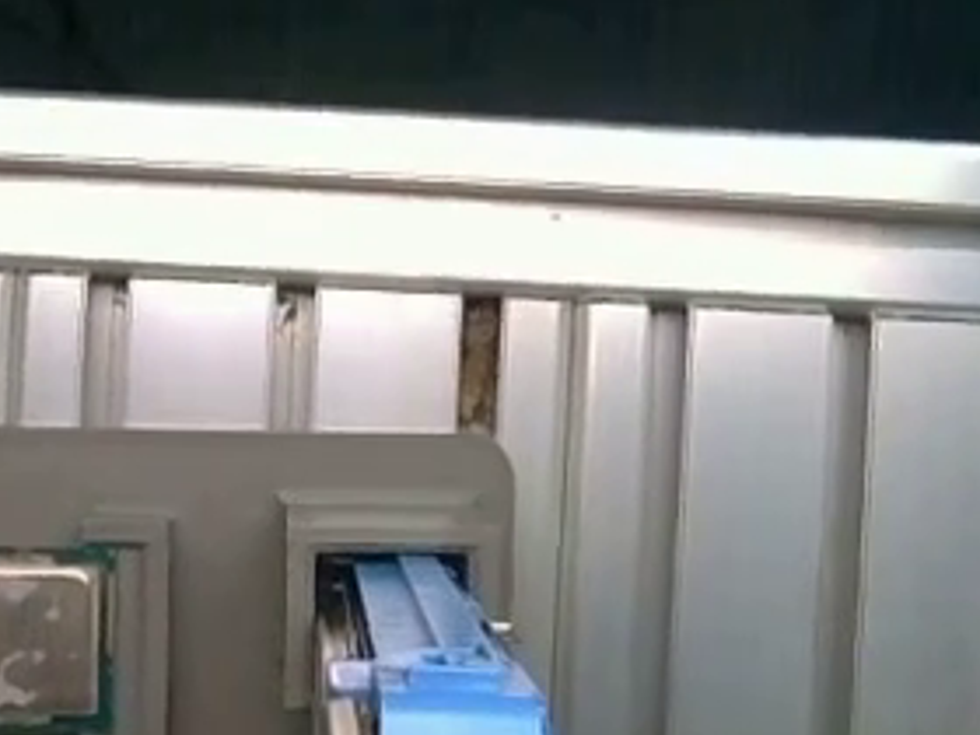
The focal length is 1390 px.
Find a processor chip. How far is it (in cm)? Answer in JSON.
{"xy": [15, 610], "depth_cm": 27.3}
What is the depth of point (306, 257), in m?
0.295
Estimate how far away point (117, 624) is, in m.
0.276
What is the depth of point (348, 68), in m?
1.117
